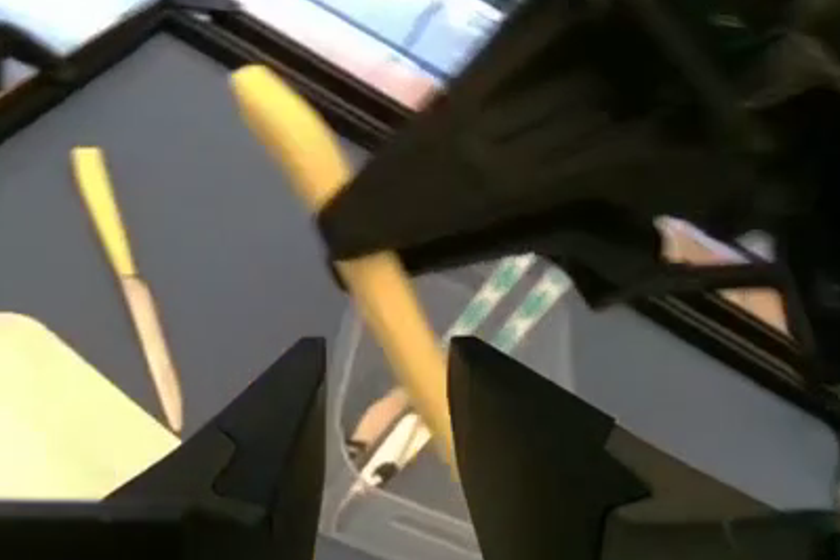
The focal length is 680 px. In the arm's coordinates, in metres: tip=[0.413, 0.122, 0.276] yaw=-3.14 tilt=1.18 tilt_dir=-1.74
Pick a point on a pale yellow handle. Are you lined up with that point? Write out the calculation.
Pale yellow handle: pixel (89, 161)
Where the gripper would land if lowered straight down: below the picture
Error right in the picture ≈ -0.084 m
Error up in the picture ≈ 0.319 m
Picture right, in the arm's axes = (cos(yaw), sin(yaw)) = (cos(-3.14), sin(-3.14)) = (-1.000, -0.002)
Picture up, in the arm's axes = (-sin(yaw), cos(yaw)) = (0.002, -1.000)
Move = error right · picture right + error up · picture up = -0.084 · (-1.000, -0.002) + 0.319 · (0.002, -1.000) = (0.085, -0.319) m
New position = tip + move = (0.413, 0.122) + (0.085, -0.319) = (0.498, -0.197) m
Length of the move = √(0.085² + (-0.319)²) = 0.330 m
Lined up (within 0.02 m)? 0.330 ≥ 0.02, so no
